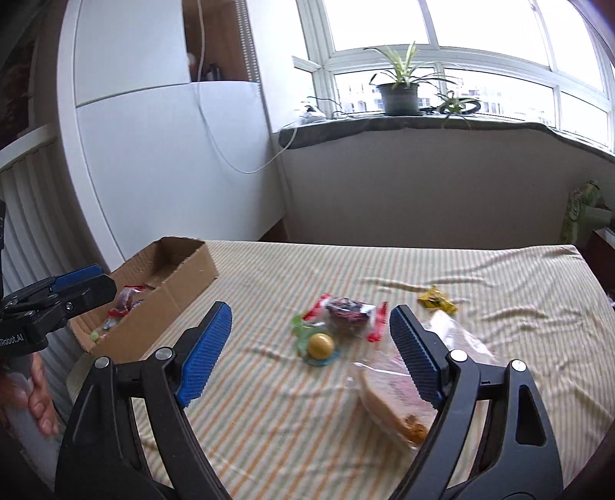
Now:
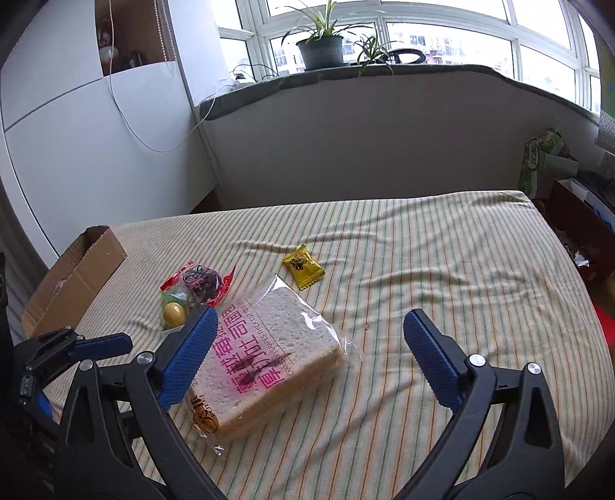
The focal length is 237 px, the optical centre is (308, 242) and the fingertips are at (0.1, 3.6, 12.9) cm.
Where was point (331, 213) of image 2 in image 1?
[444, 259]
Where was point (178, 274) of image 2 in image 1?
[317, 305]
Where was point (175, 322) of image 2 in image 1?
[326, 353]
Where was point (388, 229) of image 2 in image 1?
[491, 276]
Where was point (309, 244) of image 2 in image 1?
[436, 285]
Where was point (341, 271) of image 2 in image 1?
[467, 308]
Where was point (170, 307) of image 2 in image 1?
[318, 338]
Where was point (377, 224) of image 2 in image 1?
[482, 271]
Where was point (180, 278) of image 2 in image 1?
[322, 309]
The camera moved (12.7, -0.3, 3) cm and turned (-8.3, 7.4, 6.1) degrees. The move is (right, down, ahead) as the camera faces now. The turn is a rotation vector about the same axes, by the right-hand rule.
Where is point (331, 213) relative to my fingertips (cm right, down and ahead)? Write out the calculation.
Match in image 1: (444, 259)
Lens distortion: too large to triangulate
Depth by eye ≈ 29.3 cm
Right of the camera = (x − centre x) × depth ÷ focal length = (331 − 308) × 29.3 ÷ 237 = 2.8 cm
Down from the camera = (y − centre y) × depth ÷ focal length = (213 − 242) × 29.3 ÷ 237 = -3.6 cm
Offset = (right, down, depth) − fingertips = (2.8, -3.6, 29.3) − (0.1, 3.6, 12.9) = (2.7, -7.2, 16.4) cm
Between the fingers? no
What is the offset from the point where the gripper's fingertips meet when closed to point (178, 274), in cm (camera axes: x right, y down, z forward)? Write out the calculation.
Match in image 1: (317, 305)
Lens distortion: too large to triangulate
Depth by eye ≈ 23.5 cm
Right of the camera ≈ -14.6 cm
Down from the camera ≈ 3.6 cm
Offset = (right, down, depth) − fingertips = (-14.6, 3.6, 23.5) − (0.1, 3.6, 12.9) = (-14.7, 0.0, 10.6) cm
Between the fingers? no
